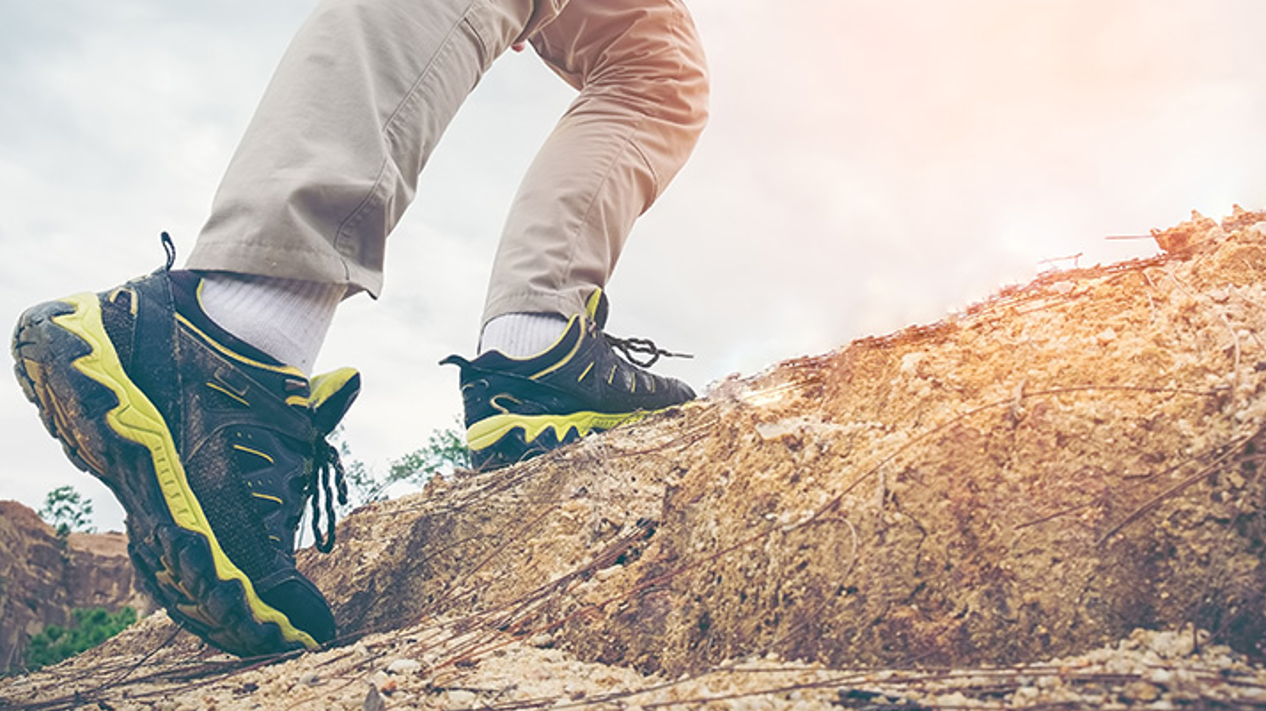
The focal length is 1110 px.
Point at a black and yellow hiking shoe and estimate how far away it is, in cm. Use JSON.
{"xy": [195, 451], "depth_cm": 71.9}
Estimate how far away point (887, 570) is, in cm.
64.5
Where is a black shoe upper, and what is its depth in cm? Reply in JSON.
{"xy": [234, 433], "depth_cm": 73.6}
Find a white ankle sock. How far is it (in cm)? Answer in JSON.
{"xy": [273, 312], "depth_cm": 74.6}
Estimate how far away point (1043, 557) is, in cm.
61.0
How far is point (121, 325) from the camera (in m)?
0.705
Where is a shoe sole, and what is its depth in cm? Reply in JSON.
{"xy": [142, 477], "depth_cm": 70.1}
